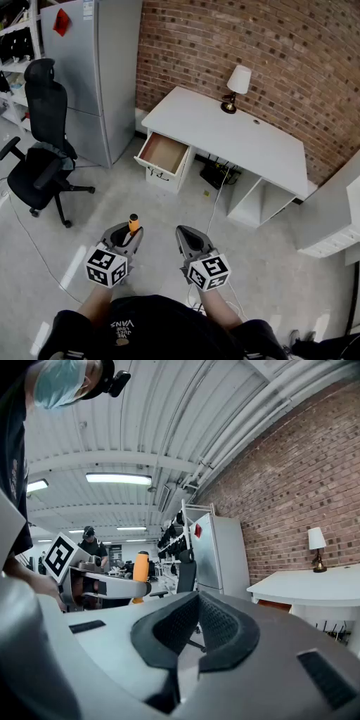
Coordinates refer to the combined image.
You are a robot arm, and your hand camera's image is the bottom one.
| the orange handle seen at (141,567) distance from viewpoint (feet) | 0.6 |
| closer to viewer pixel (108,499) vs pixel (199,526) | pixel (199,526) |
| pixel (108,499) ↔ the orange handle seen at (141,567) distance (feet) | 12.2 |
| straight-line distance pixel (274,591) to pixel (168,517) (feet) | 12.3 |
